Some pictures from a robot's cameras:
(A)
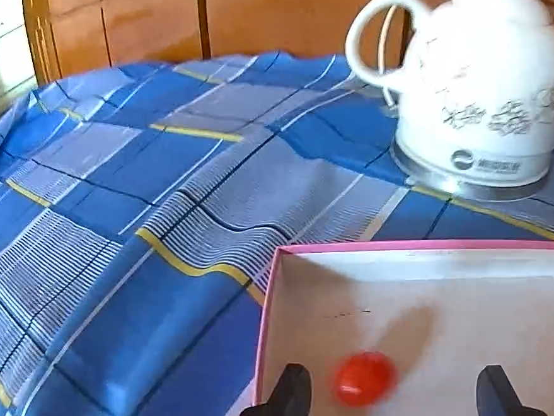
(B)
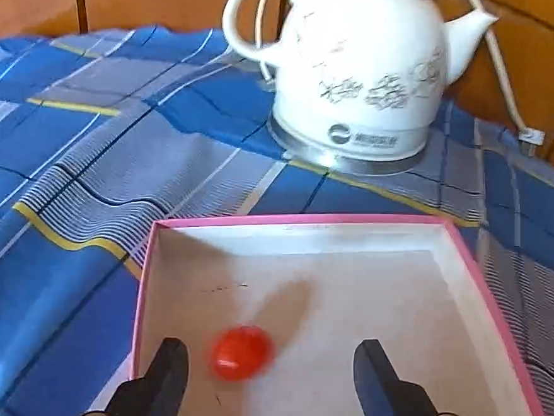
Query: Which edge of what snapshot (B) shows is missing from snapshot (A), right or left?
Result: Right.
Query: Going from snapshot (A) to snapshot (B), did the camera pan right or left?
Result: Right.
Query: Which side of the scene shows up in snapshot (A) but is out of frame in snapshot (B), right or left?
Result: Left.
